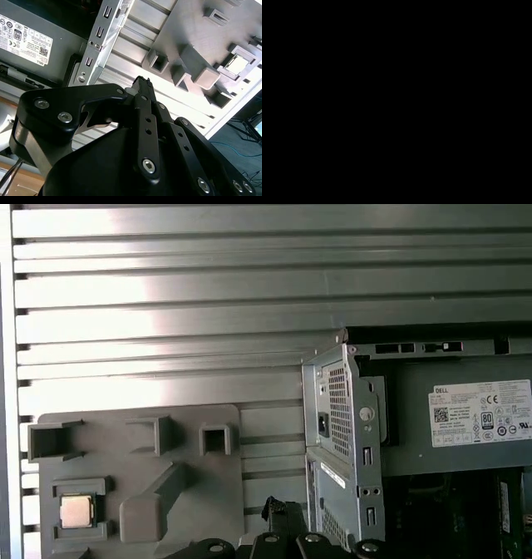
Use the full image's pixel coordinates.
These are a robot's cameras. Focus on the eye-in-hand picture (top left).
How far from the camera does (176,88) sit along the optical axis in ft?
1.292

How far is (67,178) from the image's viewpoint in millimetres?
54

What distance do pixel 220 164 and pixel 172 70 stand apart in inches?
11.75

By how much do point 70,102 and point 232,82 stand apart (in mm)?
388

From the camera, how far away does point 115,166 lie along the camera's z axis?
66 millimetres

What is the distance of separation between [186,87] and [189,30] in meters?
0.119

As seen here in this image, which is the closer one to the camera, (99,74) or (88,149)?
(88,149)

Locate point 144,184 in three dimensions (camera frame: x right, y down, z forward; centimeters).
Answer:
(0.5, 3.2, 5.9)

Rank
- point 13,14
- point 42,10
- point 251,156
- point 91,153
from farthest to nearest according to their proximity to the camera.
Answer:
point 251,156, point 42,10, point 13,14, point 91,153

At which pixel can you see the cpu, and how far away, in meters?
(236, 64), 0.332 meters

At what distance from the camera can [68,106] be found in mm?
81

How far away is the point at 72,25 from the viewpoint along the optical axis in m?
0.213

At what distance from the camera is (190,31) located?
12.61 inches

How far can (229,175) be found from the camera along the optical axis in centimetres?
8.2

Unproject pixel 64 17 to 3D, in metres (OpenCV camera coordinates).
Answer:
(-0.095, -0.116, 0.231)

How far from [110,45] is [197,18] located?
0.179 meters

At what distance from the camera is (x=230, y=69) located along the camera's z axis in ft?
1.111

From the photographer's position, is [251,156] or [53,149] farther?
[251,156]
